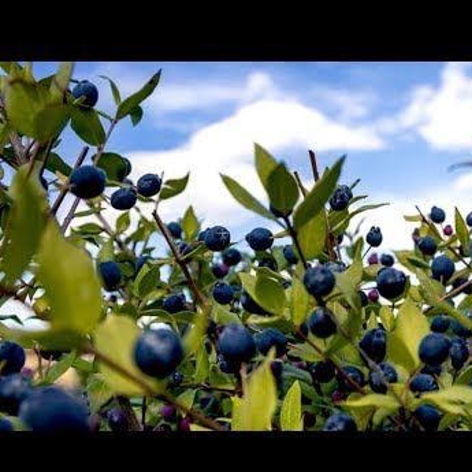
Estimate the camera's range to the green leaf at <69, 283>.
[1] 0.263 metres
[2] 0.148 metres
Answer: 2
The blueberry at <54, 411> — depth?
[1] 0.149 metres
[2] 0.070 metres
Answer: 1
